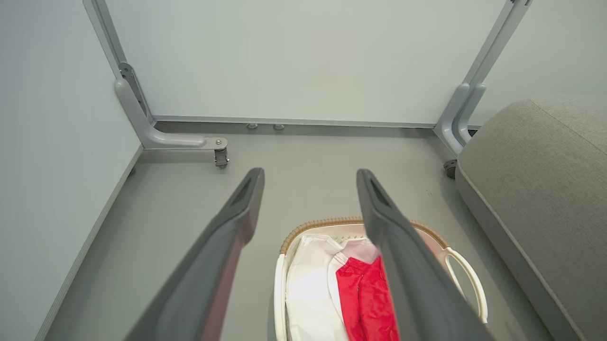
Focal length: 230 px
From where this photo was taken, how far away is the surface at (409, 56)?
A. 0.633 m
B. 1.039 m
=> A
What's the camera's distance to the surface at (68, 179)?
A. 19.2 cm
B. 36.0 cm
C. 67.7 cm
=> B
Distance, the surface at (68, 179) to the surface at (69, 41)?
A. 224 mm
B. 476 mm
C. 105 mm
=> A
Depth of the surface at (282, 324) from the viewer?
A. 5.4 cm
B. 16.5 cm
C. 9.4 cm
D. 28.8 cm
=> D
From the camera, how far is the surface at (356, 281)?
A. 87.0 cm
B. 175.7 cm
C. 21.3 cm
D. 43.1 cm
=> D
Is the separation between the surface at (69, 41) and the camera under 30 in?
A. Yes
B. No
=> A
